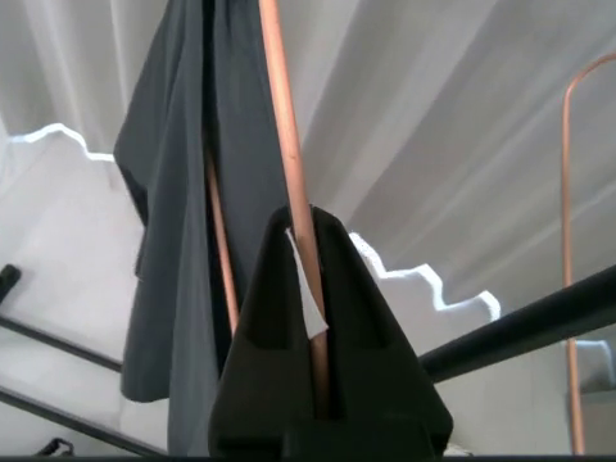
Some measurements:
The camera's distance to the spot at pixel (x=81, y=403) comes out to 35in.
Of the spot at pixel (x=497, y=182) and the spot at pixel (x=26, y=145), the camera is closer to the spot at pixel (x=497, y=182).
Seen from the camera, the spot at pixel (x=612, y=102) lies at a depth of 28in.
Going straight from the spot at pixel (x=519, y=212) to the spot at pixel (x=497, y=182) covers 4in.
As for the spot at pixel (x=546, y=271) and the spot at pixel (x=494, y=98), the farther away is the spot at pixel (x=546, y=271).
The spot at pixel (x=519, y=212) sits 38in from the camera.
